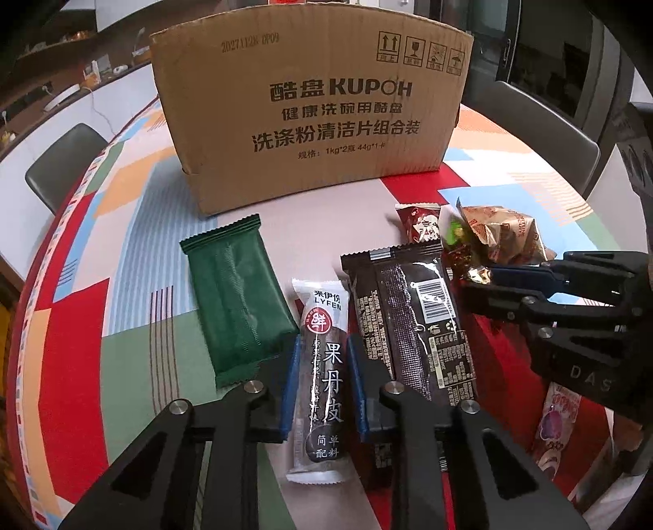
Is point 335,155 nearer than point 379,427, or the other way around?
point 379,427

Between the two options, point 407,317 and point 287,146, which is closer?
point 407,317

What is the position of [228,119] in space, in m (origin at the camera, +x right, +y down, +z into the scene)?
(-0.059, -0.098, 0.125)

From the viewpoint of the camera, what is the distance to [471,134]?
313mm

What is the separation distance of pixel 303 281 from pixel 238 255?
0.138 feet

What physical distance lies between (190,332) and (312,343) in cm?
7.6

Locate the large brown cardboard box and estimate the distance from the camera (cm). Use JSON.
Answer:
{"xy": [310, 110], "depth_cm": 13.9}

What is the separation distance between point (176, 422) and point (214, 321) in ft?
0.252

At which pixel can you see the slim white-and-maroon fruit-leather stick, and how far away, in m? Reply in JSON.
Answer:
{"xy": [325, 359], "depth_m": 0.107}

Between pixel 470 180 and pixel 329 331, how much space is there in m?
0.230

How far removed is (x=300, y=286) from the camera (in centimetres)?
13.7

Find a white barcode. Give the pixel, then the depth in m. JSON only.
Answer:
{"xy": [433, 301], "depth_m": 0.118}

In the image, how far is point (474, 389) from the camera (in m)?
0.094

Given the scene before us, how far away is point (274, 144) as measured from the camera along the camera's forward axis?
153mm

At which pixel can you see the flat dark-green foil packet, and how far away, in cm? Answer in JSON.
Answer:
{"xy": [241, 302], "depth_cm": 13.2}

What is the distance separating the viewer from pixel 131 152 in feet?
0.989

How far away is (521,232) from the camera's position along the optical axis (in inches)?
5.07

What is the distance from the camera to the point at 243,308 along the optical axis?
0.429 ft

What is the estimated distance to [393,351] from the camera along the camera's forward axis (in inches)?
4.26

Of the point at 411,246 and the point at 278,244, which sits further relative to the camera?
the point at 278,244

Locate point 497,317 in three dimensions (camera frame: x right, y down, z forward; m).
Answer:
(0.090, 0.021, 0.106)
